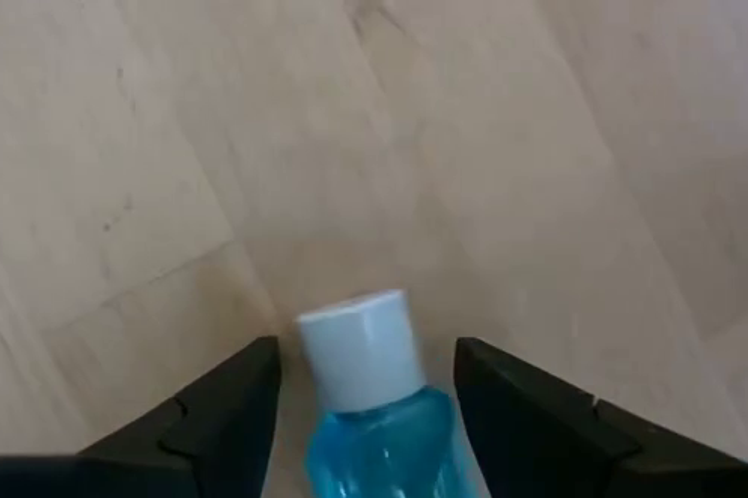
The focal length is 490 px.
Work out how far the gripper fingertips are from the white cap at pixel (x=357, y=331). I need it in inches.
0.6 inches, roughly.
